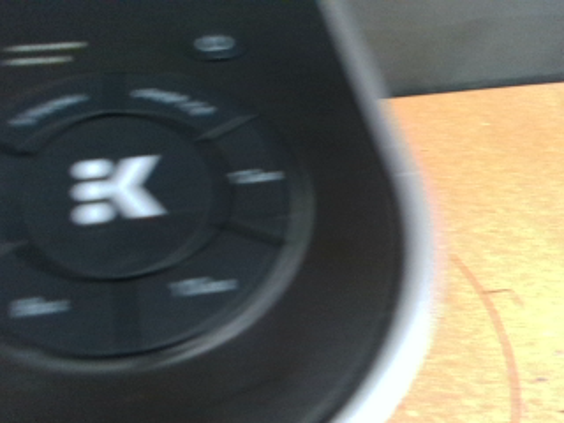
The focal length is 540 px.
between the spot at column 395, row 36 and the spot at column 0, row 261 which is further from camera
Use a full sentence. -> In terms of distance to the camera, between the spot at column 395, row 36 and the spot at column 0, row 261 the larger belongs to the spot at column 395, row 36.
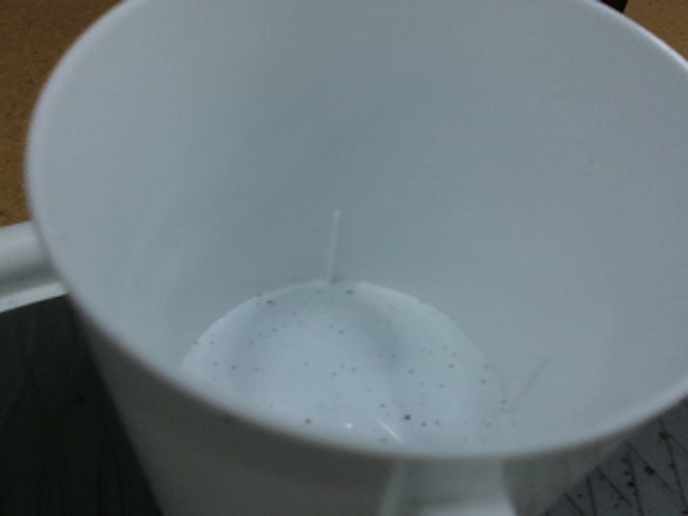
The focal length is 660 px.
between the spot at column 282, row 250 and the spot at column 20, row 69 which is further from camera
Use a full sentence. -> In terms of distance to the camera, between the spot at column 282, row 250 and the spot at column 20, row 69 the larger belongs to the spot at column 20, row 69.
